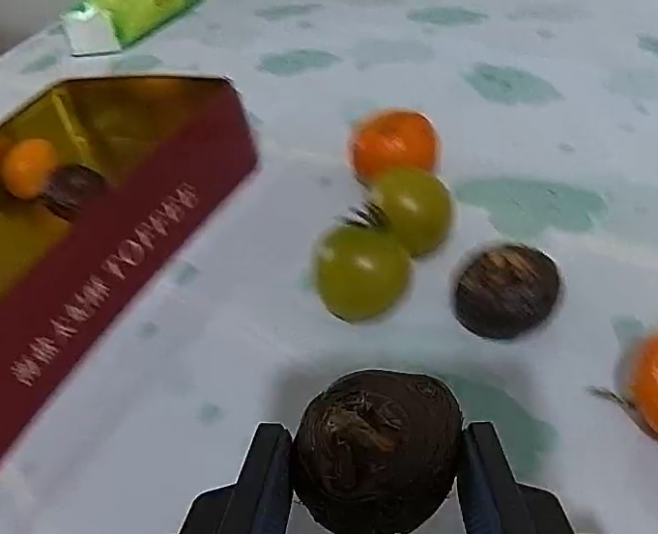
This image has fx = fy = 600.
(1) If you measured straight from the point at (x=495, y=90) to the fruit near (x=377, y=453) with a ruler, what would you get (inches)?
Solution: 11.2 inches
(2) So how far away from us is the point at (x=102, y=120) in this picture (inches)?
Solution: 14.9 inches
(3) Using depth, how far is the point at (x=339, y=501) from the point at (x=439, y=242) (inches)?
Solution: 5.6 inches
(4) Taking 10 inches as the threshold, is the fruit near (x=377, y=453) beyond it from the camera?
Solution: No
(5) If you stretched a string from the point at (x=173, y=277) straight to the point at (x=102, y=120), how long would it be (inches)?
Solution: 6.9 inches
